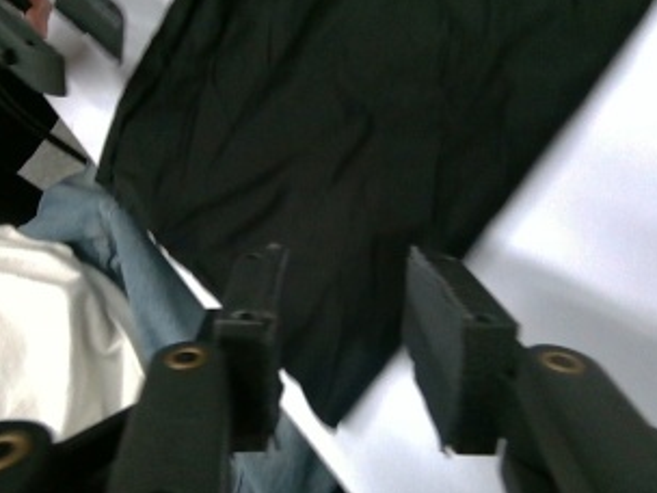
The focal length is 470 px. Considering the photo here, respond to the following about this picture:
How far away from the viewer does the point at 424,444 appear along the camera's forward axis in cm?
12.1

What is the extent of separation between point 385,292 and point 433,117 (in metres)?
0.06

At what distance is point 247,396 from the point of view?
0.07 m

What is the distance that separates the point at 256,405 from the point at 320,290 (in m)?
0.07

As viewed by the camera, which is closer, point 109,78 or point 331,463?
point 331,463

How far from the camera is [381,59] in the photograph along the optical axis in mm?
159

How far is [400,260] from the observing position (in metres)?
0.14

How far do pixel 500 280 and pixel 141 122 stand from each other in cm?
17.2

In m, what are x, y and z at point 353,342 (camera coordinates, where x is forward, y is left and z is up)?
(0.137, -0.007, -0.028)

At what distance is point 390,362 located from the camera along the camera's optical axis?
131mm

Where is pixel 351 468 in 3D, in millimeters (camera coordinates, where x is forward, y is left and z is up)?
(129, -6, -61)

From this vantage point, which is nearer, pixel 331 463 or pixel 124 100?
pixel 331 463

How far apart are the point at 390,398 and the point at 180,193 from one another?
116mm

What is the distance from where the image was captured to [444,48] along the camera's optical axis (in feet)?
0.49

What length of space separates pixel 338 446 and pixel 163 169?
0.436 ft

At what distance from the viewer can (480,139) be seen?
0.14 m

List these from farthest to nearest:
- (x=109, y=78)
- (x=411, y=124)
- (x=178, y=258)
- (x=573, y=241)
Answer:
(x=109, y=78) → (x=178, y=258) → (x=411, y=124) → (x=573, y=241)

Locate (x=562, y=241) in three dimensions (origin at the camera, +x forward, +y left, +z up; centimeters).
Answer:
(11.8, -5.7, 0.1)

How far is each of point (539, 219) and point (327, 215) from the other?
0.06 meters

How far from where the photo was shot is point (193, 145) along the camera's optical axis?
0.633 feet

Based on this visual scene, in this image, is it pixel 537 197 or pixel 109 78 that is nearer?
pixel 537 197

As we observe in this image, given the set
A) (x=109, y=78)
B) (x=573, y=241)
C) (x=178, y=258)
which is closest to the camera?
(x=573, y=241)

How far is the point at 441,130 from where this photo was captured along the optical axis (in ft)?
0.46
